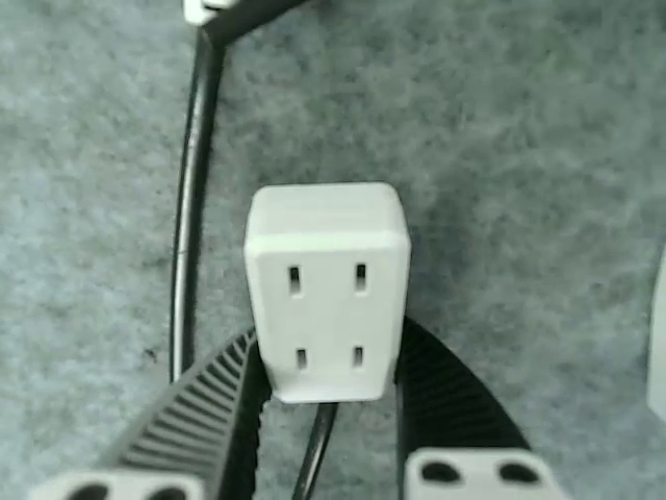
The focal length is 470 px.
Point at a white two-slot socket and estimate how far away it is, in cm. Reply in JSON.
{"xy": [327, 245], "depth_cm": 8.2}
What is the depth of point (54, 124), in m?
0.09
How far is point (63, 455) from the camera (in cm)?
13.1
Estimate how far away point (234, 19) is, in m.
0.07
